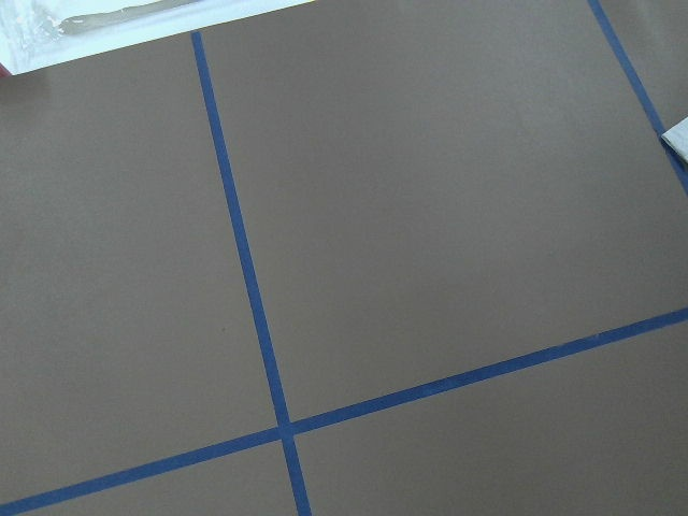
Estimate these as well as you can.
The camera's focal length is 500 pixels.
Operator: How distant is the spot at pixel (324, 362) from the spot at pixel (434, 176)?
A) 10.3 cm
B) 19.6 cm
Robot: B
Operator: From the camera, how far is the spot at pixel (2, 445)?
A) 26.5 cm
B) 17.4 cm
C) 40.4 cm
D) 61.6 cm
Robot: C
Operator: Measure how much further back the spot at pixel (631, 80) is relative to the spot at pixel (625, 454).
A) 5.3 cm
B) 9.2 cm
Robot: B
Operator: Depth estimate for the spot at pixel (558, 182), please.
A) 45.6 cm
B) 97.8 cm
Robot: A
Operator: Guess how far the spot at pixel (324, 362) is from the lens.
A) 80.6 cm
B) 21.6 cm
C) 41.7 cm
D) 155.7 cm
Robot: C
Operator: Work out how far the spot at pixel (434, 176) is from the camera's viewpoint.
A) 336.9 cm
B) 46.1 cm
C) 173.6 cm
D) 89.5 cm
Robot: B
